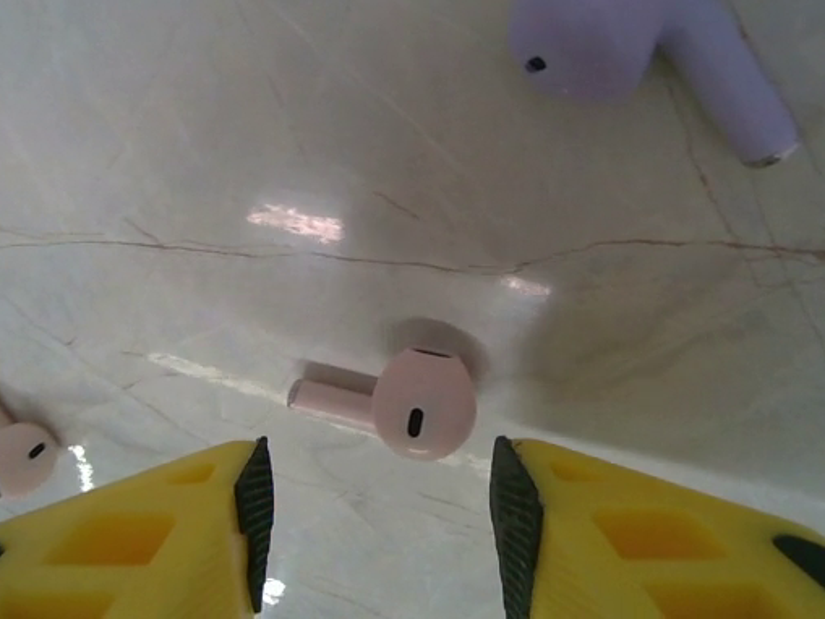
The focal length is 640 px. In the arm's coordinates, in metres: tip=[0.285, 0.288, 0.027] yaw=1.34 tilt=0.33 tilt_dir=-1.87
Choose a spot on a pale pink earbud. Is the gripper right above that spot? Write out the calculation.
Pale pink earbud: pixel (410, 402)
Going straight down, the gripper lands at: (394, 438)
Error right in the image ≈ 0.003 m
Error up in the image ≈ 0.006 m
Image right, in the arm's axes = (cos(yaw), sin(yaw)) = (cos(1.34), sin(1.34)) = (0.229, 0.973)
Image up, in the arm's axes = (-sin(yaw), cos(yaw)) = (-0.973, 0.229)
Move = error right * image right + error up * image up = 0.003 * (0.229, 0.973) + 0.006 * (-0.973, 0.229) = (-0.005, 0.004) m
New position = tip + move = (0.285, 0.288) + (-0.005, 0.004) = (0.280, 0.292) m
Distance to move = sqrt((-0.005)^2 + 0.004^2) = 0.006 m
Lined up (within 0.02 m)? 0.006 < 0.02, so yes
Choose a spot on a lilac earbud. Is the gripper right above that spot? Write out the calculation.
Lilac earbud: pixel (621, 26)
Going straight down, the gripper lands at: (394, 438)
Error right in the image ≈ 0.025 m
Error up in the image ≈ 0.062 m
Image right, in the arm's axes = (cos(yaw), sin(yaw)) = (cos(1.34), sin(1.34)) = (0.229, 0.973)
Image up, in the arm's axes = (-sin(yaw), cos(yaw)) = (-0.973, 0.229)
Move = error right * image right + error up * image up = 0.025 * (0.229, 0.973) + 0.062 * (-0.973, 0.229) = (-0.055, 0.039) m
New position = tip + move = (0.285, 0.288) + (-0.055, 0.039) = (0.230, 0.327) m
Distance to move = sqrt((-0.055)^2 + 0.039^2) = 0.067 m
Lined up (within 0.02 m)? 0.067 >= 0.02, so no
